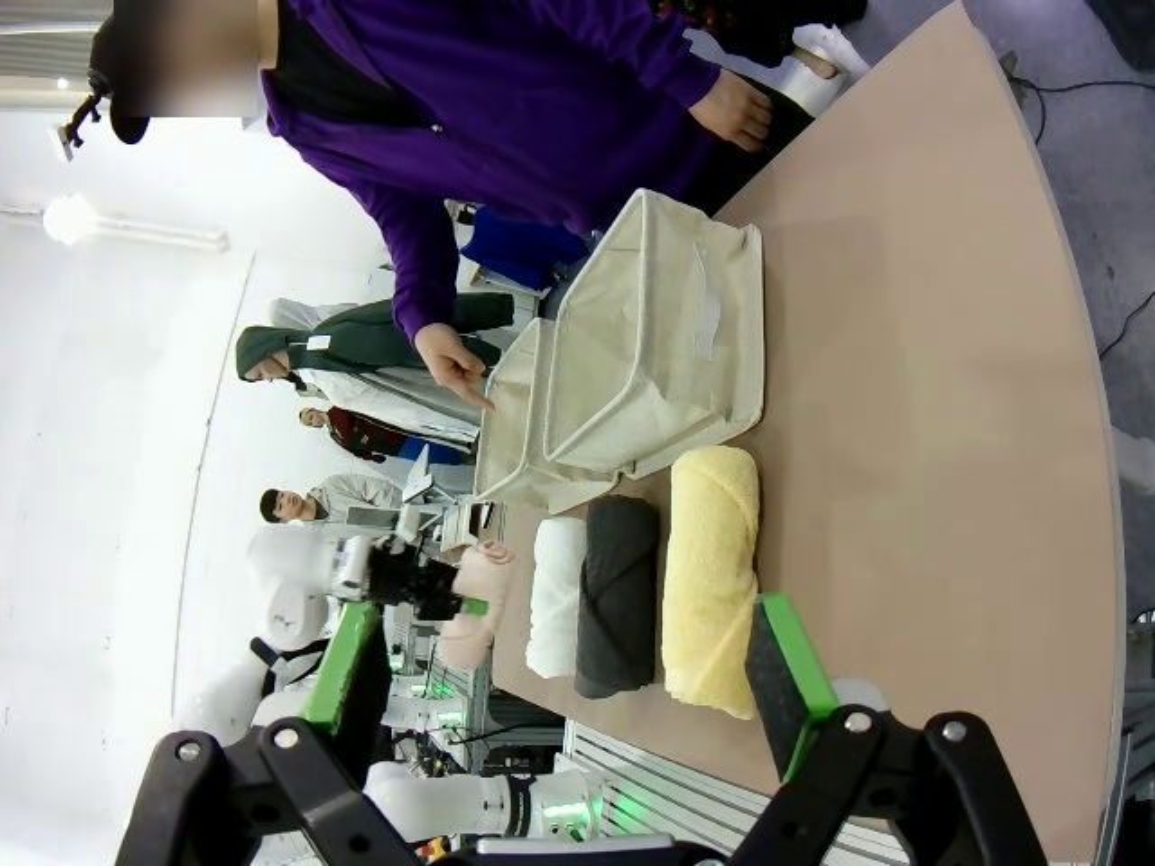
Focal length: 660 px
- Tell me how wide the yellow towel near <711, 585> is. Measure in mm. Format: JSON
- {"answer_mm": 78}
